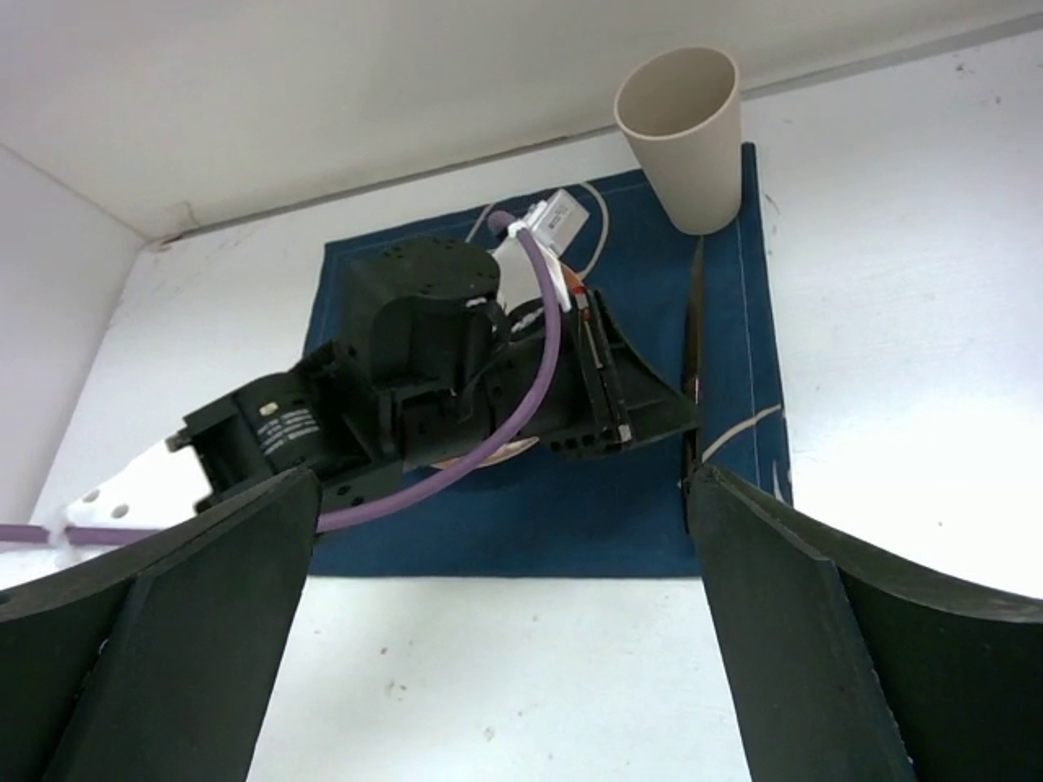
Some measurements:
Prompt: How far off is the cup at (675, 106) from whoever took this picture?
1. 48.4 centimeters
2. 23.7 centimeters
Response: 1

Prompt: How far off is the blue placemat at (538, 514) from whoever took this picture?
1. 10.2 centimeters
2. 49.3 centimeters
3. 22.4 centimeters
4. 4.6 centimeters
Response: 2

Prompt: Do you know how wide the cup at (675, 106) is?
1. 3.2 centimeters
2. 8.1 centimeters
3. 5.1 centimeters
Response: 2

